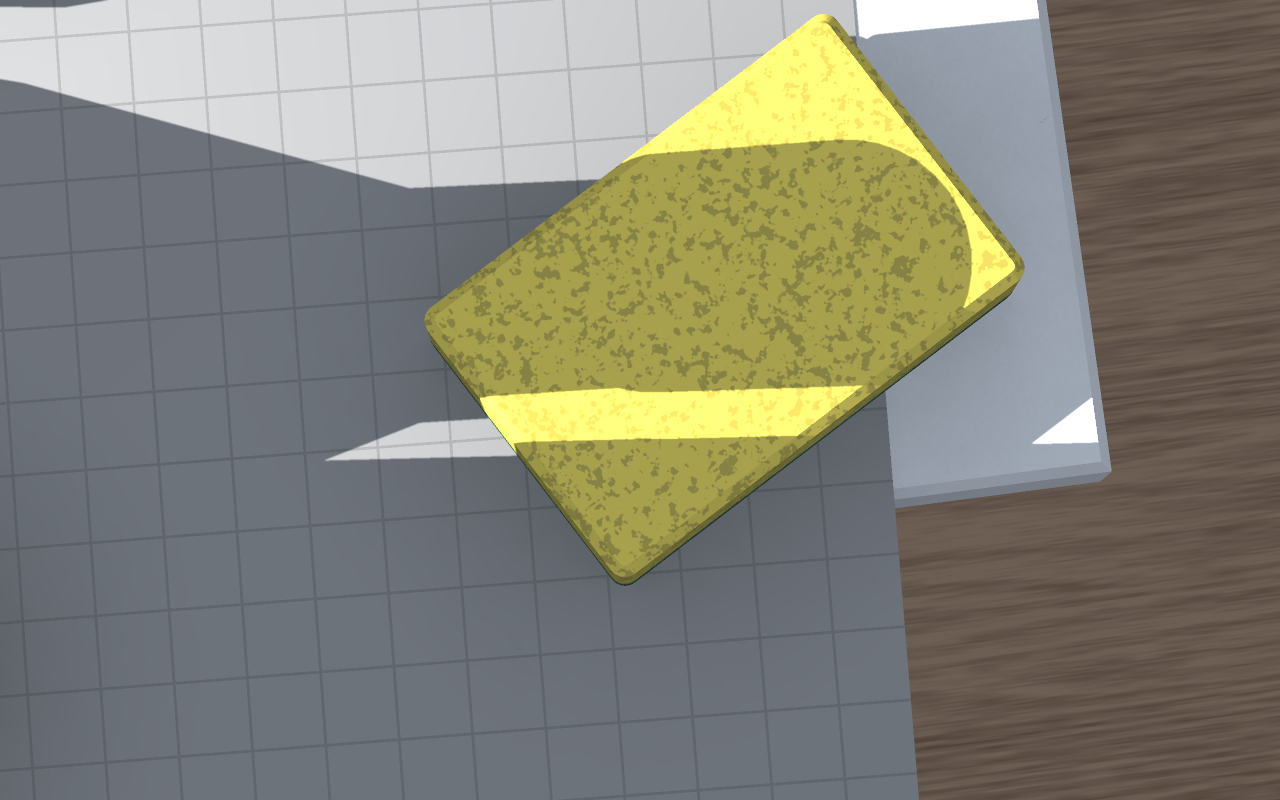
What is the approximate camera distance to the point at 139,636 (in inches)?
39.38

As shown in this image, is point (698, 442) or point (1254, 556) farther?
point (1254, 556)

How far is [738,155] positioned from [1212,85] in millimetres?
721

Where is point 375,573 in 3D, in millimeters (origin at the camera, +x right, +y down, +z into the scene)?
(-51, 33, 1002)

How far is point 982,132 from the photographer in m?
1.010

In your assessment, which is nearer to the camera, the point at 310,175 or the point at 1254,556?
the point at 310,175

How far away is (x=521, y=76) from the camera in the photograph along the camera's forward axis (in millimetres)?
1010

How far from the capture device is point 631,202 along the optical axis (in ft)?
3.203

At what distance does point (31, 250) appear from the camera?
3.305ft

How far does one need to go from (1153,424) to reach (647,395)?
0.712 meters

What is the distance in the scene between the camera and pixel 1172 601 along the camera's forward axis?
1.661 meters

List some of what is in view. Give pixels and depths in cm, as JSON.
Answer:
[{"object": "sponge", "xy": [724, 299], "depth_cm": 97.5}]

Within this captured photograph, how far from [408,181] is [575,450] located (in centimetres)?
7.1

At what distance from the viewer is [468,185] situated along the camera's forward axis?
1.008 m

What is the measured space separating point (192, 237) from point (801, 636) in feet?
0.462

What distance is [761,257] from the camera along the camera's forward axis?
0.975m

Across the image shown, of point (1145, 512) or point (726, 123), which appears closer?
point (726, 123)

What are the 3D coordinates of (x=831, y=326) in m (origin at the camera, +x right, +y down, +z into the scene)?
(0.036, -0.014, 0.974)
